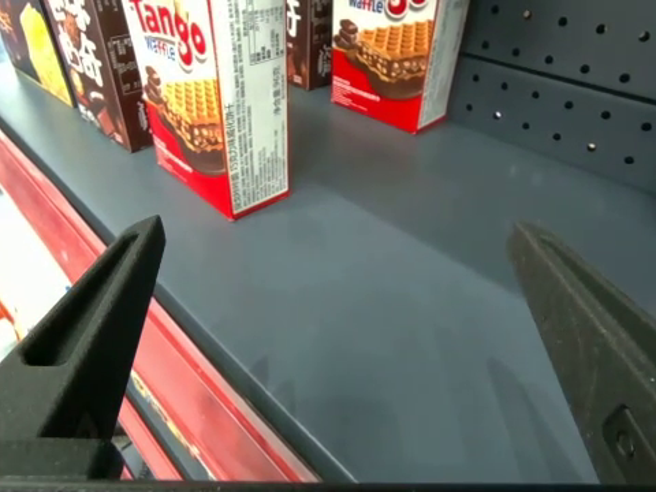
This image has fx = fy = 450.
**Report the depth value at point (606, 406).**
3.3 inches.

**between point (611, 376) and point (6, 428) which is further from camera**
The more distant is point (611, 376).

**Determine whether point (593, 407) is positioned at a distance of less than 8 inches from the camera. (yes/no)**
Yes.

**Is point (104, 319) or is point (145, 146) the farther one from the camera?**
The more distant is point (145, 146).

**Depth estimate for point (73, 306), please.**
Somewhere near 3.3 inches.

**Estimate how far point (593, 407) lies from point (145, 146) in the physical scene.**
That's roughly 11.8 inches.

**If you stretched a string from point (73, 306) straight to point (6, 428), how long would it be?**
approx 1.1 inches

